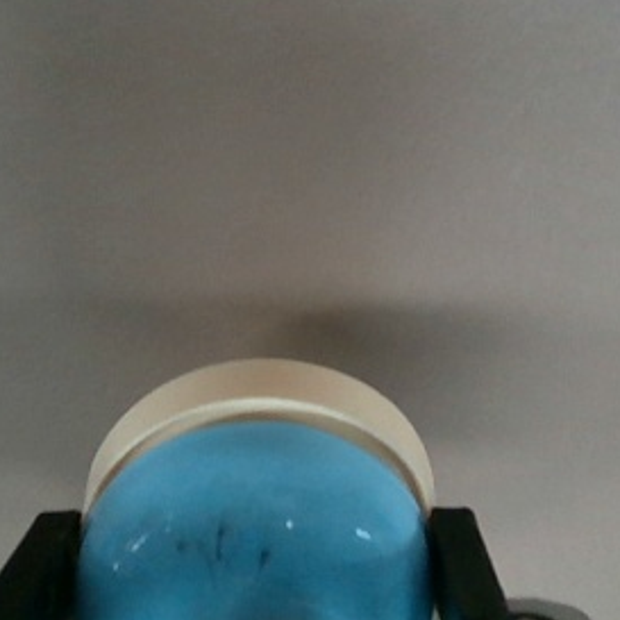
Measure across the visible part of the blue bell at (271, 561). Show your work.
Real size ≈ 5.3 cm
Endpoints: (80, 558), (428, 564)
Apparent size = √((428 − 80)² + (564 − 558)²) = 348 px
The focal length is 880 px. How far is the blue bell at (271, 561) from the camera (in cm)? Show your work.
Depth = focal length × real size / apparent size = 880 × 5.3 / 348 = 13.4 cm
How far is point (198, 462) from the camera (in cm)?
13.2
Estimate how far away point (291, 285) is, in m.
0.17
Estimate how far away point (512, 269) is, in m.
0.17
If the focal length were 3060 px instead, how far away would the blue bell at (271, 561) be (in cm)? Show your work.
Depth = focal length × real size / apparent size = 3060 × 5.3 / 348 = 46.6 cm
